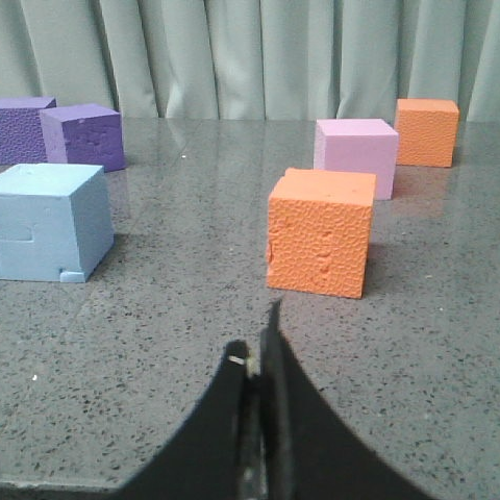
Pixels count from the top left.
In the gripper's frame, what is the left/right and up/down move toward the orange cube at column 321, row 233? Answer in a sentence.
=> You'd move 3.8cm right and 3.1cm down.
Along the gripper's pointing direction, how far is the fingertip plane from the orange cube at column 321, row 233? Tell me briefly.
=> Around 18.1cm to go.
